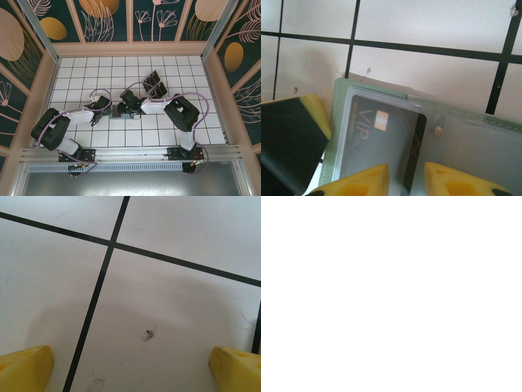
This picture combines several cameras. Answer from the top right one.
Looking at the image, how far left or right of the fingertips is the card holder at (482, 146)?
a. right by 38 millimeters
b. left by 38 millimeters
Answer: a
